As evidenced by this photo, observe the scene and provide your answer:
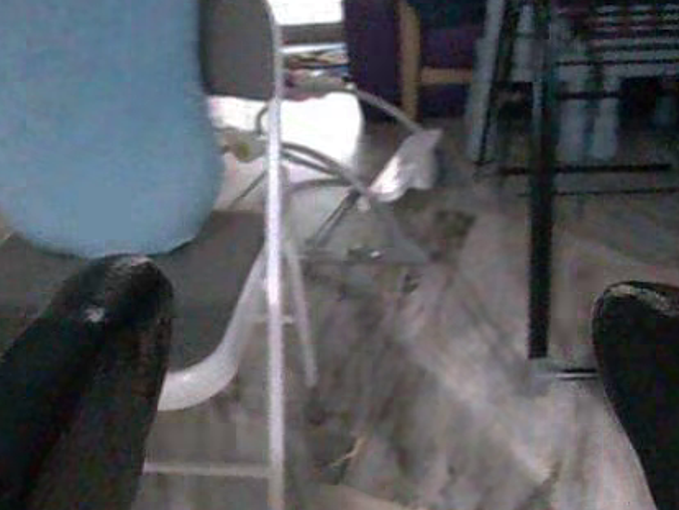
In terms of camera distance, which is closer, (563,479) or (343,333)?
(563,479)

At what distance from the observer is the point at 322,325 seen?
126.8 centimetres

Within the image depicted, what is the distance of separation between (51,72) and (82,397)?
2.524 feet

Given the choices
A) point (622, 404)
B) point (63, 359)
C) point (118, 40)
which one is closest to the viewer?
point (63, 359)

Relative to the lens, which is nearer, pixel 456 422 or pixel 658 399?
pixel 658 399

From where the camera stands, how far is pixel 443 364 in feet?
3.819

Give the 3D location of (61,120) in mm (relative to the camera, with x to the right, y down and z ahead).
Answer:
(-313, -152, 749)

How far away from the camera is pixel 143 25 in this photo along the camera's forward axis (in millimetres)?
729

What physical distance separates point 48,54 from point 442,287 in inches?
33.83

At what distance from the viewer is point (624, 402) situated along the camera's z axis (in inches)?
3.72

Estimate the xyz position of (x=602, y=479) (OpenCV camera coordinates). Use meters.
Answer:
(0.381, 0.325, 0.944)

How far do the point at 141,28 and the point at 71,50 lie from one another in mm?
84

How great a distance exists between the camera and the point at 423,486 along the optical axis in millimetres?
954

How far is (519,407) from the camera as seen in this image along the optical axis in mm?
1070

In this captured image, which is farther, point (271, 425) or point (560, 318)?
point (560, 318)

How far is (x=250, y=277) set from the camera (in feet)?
2.500

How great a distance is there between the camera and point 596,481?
94.2 cm

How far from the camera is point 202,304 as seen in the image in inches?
28.12

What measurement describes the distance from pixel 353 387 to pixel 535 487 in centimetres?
33.6

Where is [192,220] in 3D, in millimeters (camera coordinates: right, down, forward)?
(-175, -41, 793)

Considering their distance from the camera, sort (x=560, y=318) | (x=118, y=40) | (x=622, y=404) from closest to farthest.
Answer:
1. (x=622, y=404)
2. (x=118, y=40)
3. (x=560, y=318)

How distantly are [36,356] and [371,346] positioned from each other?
1.154m

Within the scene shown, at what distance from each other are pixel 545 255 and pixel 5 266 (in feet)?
2.463
